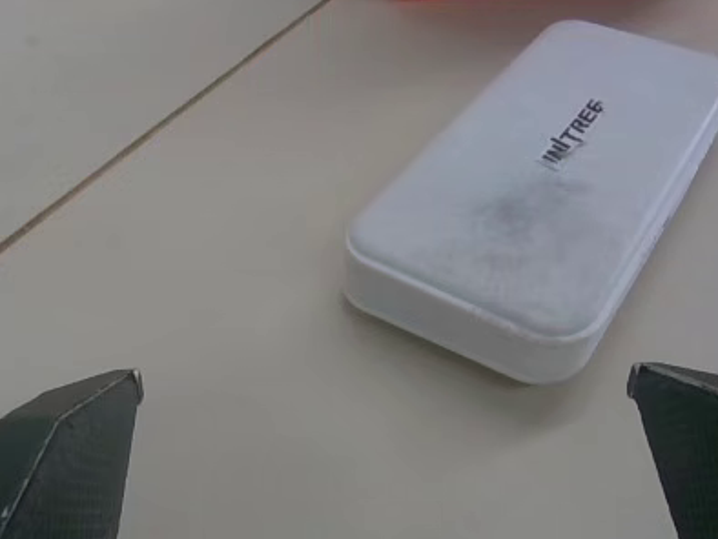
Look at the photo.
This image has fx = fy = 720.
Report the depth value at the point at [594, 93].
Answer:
Approximately 24.6 cm
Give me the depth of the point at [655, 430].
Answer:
Approximately 9.8 cm
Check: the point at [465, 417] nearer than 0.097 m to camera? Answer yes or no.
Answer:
No
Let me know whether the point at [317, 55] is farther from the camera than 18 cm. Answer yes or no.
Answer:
Yes
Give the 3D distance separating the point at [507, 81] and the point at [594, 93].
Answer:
Approximately 2.8 cm
